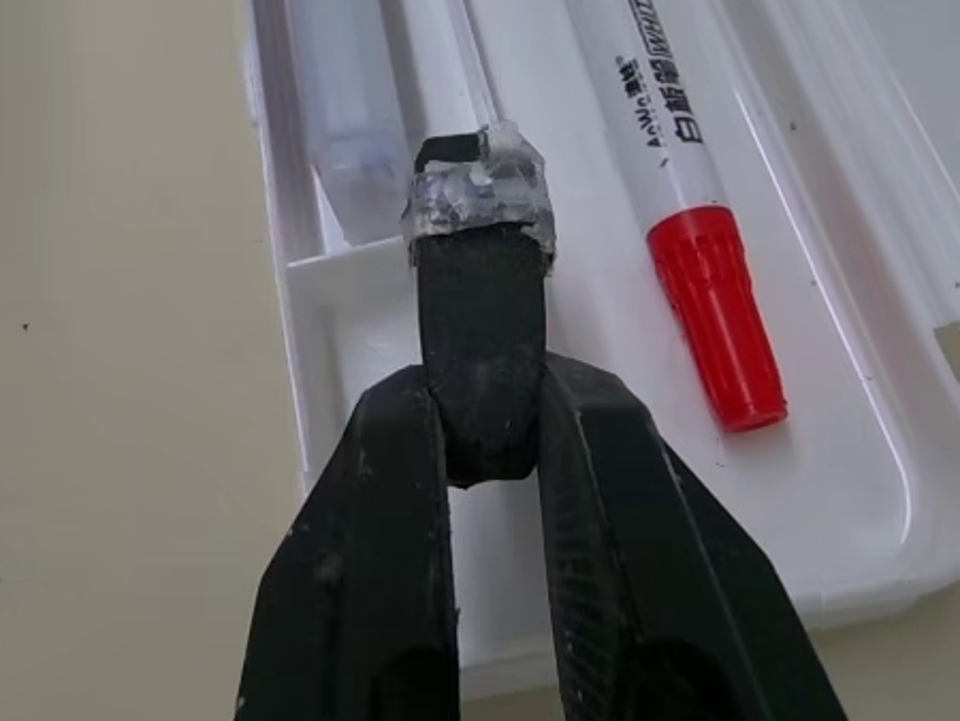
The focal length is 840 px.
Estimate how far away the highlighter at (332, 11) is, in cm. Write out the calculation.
True size ≈ 1.7 cm
Edges: (287, 20), (379, 2)
Size in pixels = sqrt((379 - 287)^2 + (20 - 2)^2) = 94 px
Distance = focal length * true size / size in pixels = 840 * 1.7 / 94 = 15.2 cm
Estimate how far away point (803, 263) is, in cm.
13.2
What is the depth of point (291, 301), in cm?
13.9
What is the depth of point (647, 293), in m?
0.14
